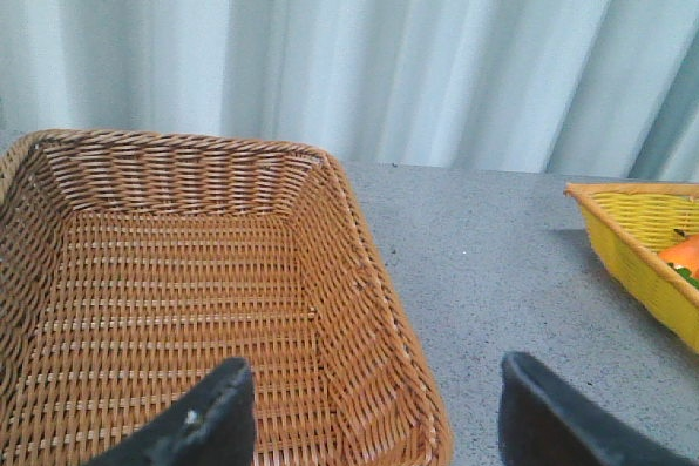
Exercise: find the lateral displacement from the fingertips to the brown basket at pixel (162,255). (Unit: cm) Roughly is fine. Answer in JSON. Count right as positive. Answer: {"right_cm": -15}
Robot, how far forward along the gripper's pointing direction is the brown basket at pixel (162,255) from your fingertips in cm? Roughly is fine. Answer in JSON. Answer: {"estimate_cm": 30}
